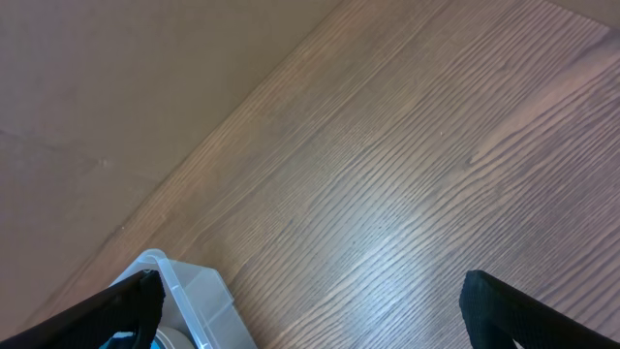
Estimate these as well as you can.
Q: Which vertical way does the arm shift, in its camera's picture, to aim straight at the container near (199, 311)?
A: down
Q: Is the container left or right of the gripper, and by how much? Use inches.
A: 5.3 left
